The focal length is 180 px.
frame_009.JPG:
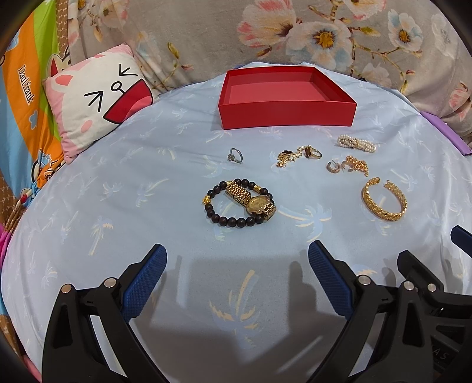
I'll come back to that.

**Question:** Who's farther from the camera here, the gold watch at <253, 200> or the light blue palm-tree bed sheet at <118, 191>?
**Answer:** The light blue palm-tree bed sheet.

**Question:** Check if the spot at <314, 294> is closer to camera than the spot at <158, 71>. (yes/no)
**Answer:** Yes.

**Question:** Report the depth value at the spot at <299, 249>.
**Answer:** 134 mm.

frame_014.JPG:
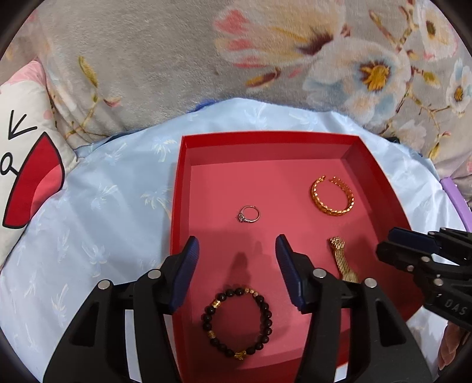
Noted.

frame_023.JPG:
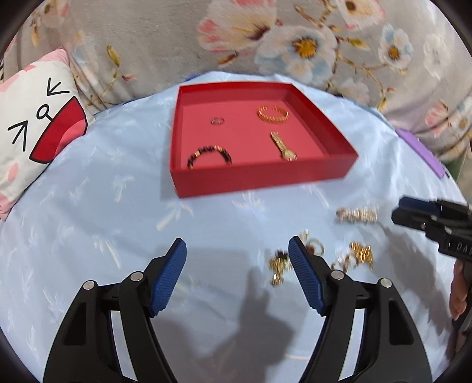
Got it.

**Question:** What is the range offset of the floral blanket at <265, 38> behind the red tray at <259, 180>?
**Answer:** 104 mm.

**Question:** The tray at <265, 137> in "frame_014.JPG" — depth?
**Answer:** 206 mm.

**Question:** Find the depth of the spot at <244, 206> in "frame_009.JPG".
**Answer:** 174 mm.

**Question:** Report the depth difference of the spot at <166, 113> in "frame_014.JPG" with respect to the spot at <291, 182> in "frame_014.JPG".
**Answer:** 63 mm.

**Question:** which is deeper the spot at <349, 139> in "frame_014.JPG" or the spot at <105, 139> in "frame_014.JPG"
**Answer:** The spot at <105, 139> in "frame_014.JPG".

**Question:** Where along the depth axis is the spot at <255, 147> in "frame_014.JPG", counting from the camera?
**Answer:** 217 mm.

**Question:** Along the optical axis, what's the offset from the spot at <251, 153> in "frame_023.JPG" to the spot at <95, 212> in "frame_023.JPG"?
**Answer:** -79 mm.

